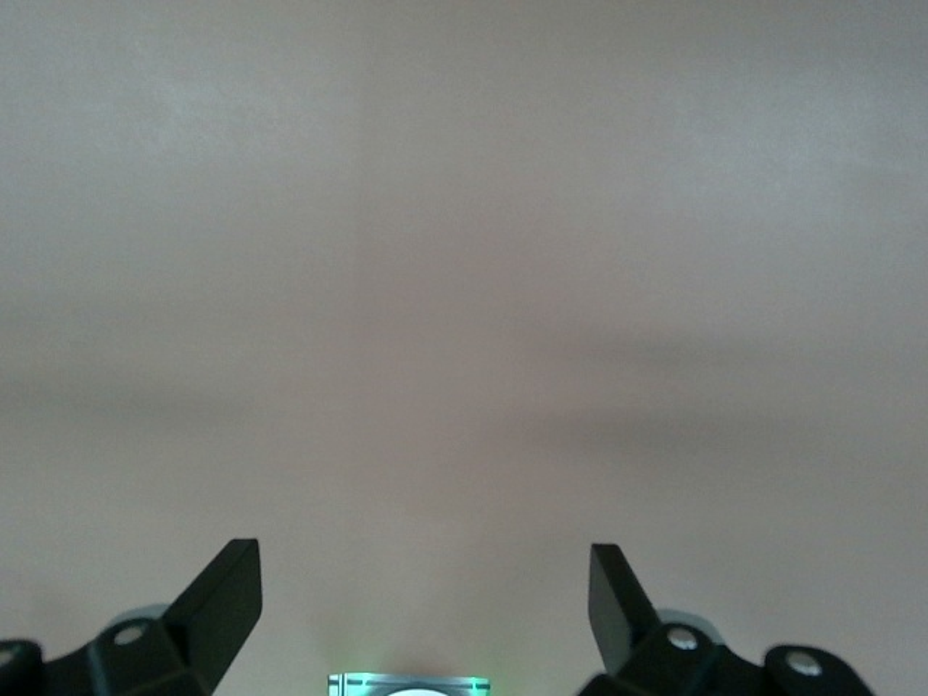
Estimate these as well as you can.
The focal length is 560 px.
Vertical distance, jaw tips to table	409 millimetres
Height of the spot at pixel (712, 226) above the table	0 millimetres
